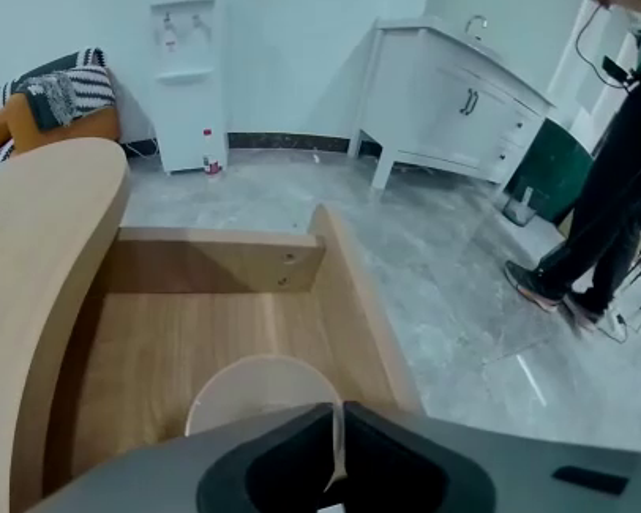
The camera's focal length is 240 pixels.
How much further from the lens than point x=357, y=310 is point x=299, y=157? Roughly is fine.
It's 1.18 m deeper.
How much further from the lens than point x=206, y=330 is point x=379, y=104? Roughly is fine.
It's 0.92 m deeper.
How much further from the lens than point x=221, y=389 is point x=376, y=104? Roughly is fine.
It's 1.02 m deeper.
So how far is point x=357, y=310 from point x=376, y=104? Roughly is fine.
Best guess: 1.32 m.
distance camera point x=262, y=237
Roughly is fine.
It's 0.19 m away.
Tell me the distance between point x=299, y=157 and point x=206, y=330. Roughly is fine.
That's roughly 1.30 m.
